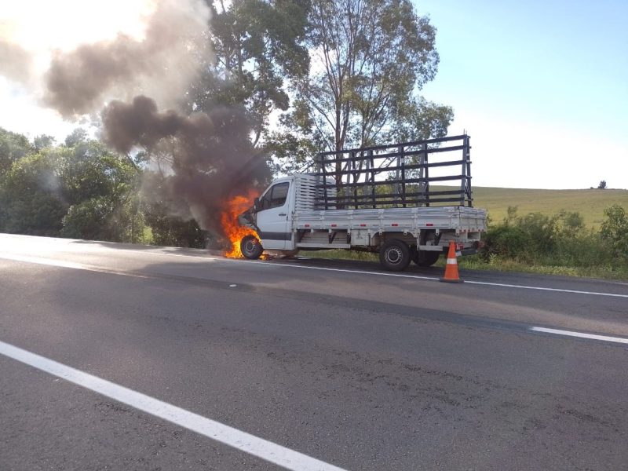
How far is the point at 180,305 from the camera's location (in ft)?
22.1

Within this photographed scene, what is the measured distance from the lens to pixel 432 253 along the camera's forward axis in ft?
38.7

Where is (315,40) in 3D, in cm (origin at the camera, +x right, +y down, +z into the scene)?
(5, -860, 2053)

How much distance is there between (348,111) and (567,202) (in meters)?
31.6

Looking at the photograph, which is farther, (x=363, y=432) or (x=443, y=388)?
(x=443, y=388)

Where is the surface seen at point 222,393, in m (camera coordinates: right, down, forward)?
(-0.72, 1.24, 3.64)

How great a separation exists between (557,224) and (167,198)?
49.8ft

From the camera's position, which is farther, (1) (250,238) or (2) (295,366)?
(1) (250,238)

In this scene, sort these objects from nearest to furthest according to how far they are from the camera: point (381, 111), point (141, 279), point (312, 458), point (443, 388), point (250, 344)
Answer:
1. point (312, 458)
2. point (443, 388)
3. point (250, 344)
4. point (141, 279)
5. point (381, 111)

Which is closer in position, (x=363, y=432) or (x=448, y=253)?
(x=363, y=432)

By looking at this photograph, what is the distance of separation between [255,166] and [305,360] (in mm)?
15443

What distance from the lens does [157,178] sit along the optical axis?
69.1ft

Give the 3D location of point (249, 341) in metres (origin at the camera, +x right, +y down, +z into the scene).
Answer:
(-0.70, 1.15, 5.02)

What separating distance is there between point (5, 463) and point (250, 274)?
7.32m

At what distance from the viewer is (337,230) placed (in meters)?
11.9

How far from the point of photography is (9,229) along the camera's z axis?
31.8 metres

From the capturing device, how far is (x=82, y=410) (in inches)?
132

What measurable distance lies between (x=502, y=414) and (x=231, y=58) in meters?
20.6

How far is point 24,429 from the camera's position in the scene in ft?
10.1

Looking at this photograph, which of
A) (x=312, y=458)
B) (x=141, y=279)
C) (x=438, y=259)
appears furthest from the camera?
(x=438, y=259)

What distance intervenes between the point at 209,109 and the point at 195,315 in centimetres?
1542

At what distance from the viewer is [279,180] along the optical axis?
1315cm

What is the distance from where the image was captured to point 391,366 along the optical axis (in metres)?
4.30
